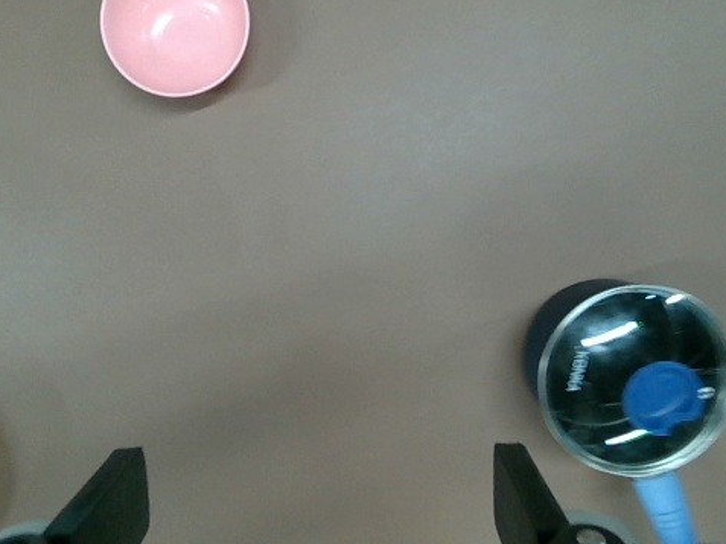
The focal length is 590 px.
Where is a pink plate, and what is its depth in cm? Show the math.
Location: (175, 19)
Endpoints: (101, 21), (248, 21)
Size in the image = 248 − 101 = 147 px
Real size ≈ 13.5 cm
Distance = focal length × real size / size in the image = 590 × 13.5 / 147 = 54.2 cm
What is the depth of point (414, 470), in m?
0.61
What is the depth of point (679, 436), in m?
0.52
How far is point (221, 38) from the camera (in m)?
0.57
